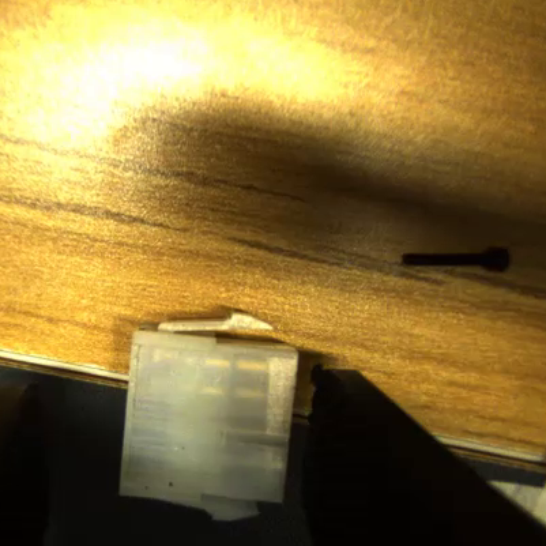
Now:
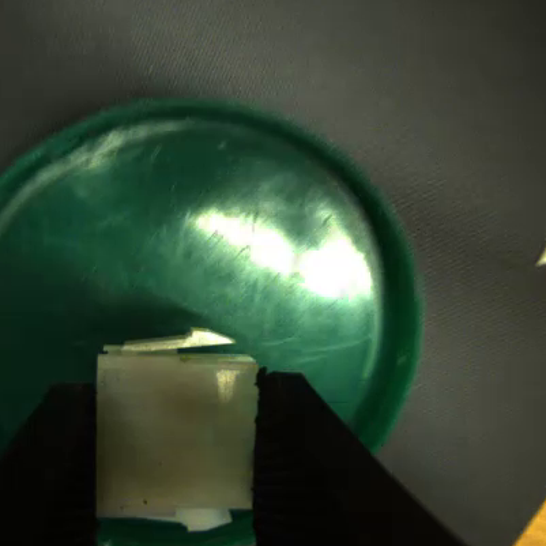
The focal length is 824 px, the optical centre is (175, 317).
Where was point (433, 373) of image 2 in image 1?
out of view
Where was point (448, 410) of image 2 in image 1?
out of view
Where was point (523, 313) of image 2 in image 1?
out of view
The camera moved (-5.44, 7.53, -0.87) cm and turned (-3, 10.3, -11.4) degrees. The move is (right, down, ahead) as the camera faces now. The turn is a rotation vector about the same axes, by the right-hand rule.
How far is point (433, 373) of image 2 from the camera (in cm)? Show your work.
In image 1: out of view, so can't triangulate
Depth by eye: about 17.6 cm
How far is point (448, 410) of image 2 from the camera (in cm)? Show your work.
In image 1: out of view, so can't triangulate
Depth by eye: about 17.8 cm
